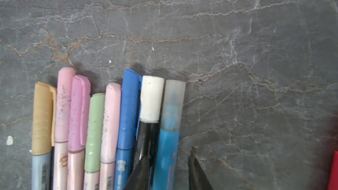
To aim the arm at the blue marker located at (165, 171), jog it 0 millimeters left and 6 millimeters down.
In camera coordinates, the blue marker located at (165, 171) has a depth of 98 millimeters.
